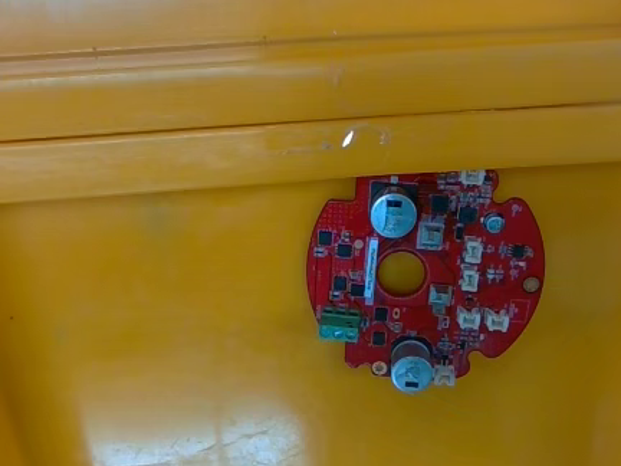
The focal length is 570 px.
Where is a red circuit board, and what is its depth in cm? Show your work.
Location: (509, 281)
Edge pixels: (306, 273), (544, 273)
Size in pixels = 544 - 306 = 238 px
Real size ≈ 9.3 cm
Depth = focal length × real size / size in pixels = 570 × 9.3 / 238 = 22.3 cm
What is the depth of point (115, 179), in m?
0.147
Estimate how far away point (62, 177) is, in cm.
14.6
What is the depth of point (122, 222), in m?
0.214
